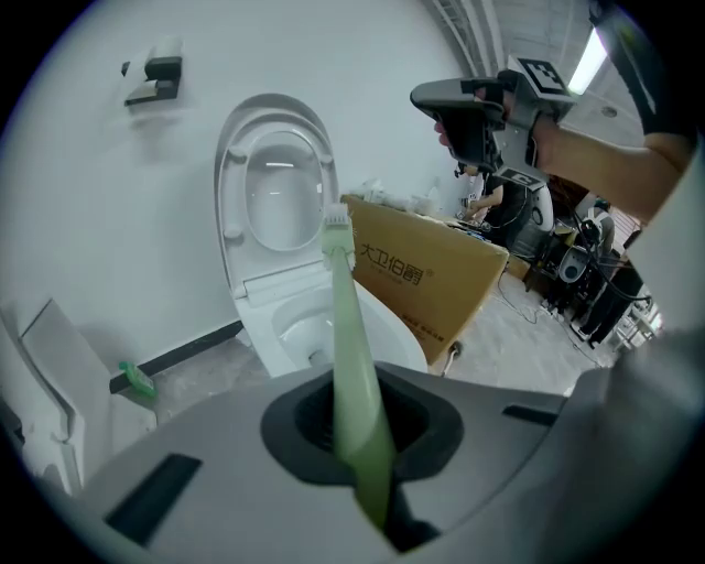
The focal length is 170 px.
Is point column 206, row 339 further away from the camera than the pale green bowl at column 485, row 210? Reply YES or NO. No pale green bowl in view, so I can't say.
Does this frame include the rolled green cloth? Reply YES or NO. NO
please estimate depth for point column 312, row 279 51.6 cm
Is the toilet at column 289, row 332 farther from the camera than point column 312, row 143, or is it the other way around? the toilet at column 289, row 332
